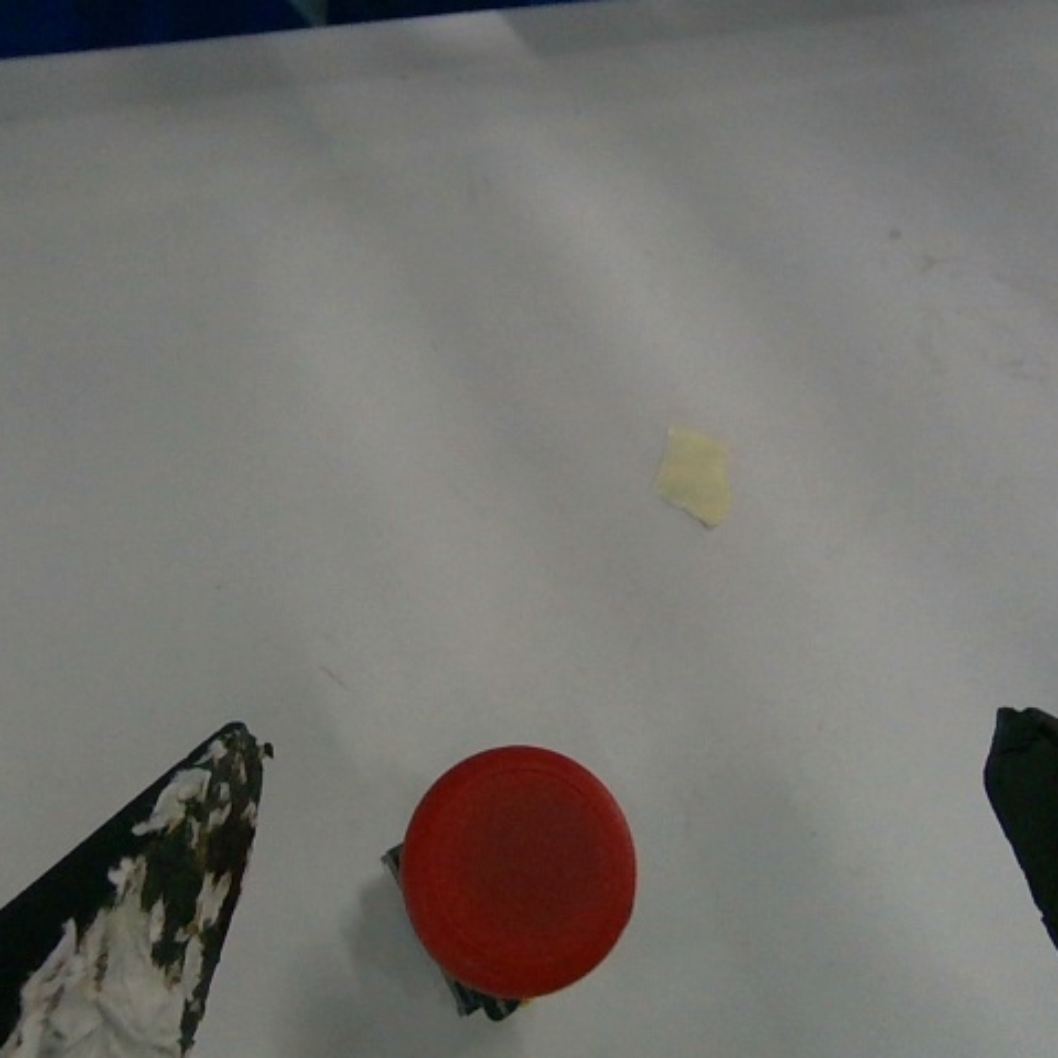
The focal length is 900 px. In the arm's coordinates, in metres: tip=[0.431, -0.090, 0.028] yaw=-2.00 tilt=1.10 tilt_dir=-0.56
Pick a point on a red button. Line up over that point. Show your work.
Red button: at (521, 854)
Where the gripper would land: (550, 850)
Gap right in the image ~ -0.004 m
Gap up in the image ~ -0.001 m
Image right, in the arm's axes = (cos(yaw), sin(yaw)) = (cos(-2.00), sin(-2.00)) = (-0.416, -0.909)
Image up, in the arm's axes = (-sin(yaw), cos(yaw)) = (0.909, -0.416)
Move = gap right * image right + gap up * image up = -0.004 * (-0.416, -0.909) + (-0.001) * (0.909, -0.416) = (0.001, 0.004) m
New position = tip + move = (0.431, -0.090) + (0.001, 0.004) = (0.432, -0.086) m
Length of the move = sqrt(0.001**2 + 0.004**2) = 0.004 m
Lined up before the move (within 0.02 m)? 0.004 < 0.02, so yes
